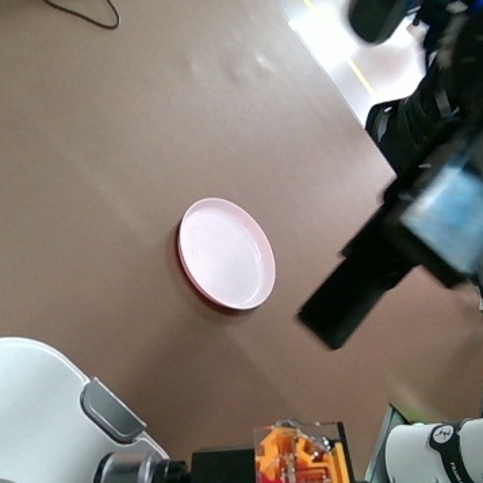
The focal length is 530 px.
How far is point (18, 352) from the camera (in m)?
0.426
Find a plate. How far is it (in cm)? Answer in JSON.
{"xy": [226, 255], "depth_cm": 84.3}
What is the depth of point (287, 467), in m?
0.132
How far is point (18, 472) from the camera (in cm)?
39.7
